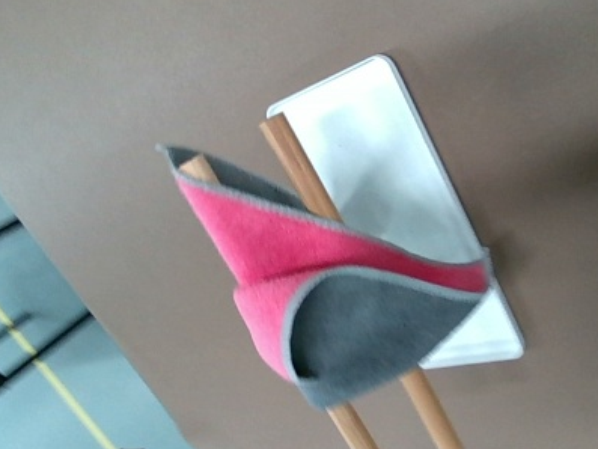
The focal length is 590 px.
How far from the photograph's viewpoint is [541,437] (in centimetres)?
44.8

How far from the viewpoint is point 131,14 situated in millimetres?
446

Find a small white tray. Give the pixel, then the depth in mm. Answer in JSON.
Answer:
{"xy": [363, 154], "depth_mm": 400}

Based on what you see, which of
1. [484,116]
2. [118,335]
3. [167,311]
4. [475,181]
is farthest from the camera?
[118,335]

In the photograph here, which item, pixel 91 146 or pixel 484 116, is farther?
pixel 91 146

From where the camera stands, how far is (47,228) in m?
0.636

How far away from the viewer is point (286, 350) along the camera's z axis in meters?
0.300

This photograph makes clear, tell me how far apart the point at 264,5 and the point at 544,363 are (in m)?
0.320

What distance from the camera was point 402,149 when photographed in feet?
1.257

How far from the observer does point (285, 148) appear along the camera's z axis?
0.303 meters

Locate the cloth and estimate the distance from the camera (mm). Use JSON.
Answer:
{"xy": [341, 303], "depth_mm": 311}

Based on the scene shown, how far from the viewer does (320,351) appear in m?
0.321

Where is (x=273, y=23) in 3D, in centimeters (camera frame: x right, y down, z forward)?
(-1.6, -13.2, 39.1)

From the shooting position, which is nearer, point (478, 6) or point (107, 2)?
point (478, 6)

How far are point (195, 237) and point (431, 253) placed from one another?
22.3 cm

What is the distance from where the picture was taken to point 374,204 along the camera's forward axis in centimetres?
41.5

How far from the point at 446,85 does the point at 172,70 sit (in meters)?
0.212

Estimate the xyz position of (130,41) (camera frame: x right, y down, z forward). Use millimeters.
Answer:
(-126, -138, 459)

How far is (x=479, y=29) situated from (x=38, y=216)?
49.1 centimetres
